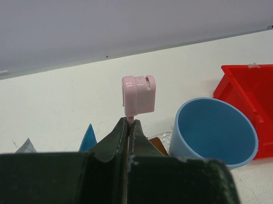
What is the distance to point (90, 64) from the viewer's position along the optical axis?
0.445 meters

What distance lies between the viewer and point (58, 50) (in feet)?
1.442

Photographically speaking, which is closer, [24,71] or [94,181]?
[94,181]

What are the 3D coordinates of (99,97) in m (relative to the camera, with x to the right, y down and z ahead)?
(-0.080, -0.014, 0.374)

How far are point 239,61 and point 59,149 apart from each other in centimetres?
52.2

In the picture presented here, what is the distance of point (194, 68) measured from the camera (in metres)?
0.458

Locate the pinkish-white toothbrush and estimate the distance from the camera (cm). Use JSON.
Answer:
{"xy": [138, 95], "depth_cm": 11.0}

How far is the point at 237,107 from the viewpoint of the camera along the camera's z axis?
12.13 inches

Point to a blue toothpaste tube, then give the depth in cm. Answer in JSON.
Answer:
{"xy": [88, 137], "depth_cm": 13.3}

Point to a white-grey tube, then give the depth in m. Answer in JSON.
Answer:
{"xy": [25, 146], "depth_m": 0.115}

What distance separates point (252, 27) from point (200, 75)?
421mm

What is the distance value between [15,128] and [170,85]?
339 mm

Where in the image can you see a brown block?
[158, 145]

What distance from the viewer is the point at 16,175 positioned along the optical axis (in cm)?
3.1

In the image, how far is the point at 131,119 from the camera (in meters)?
0.128

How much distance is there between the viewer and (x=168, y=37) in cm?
53.9

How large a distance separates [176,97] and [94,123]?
192 millimetres

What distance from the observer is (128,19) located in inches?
17.55

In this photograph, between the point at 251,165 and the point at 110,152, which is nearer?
the point at 110,152

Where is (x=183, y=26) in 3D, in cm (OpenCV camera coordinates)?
(15.0, -24.6, 52.6)
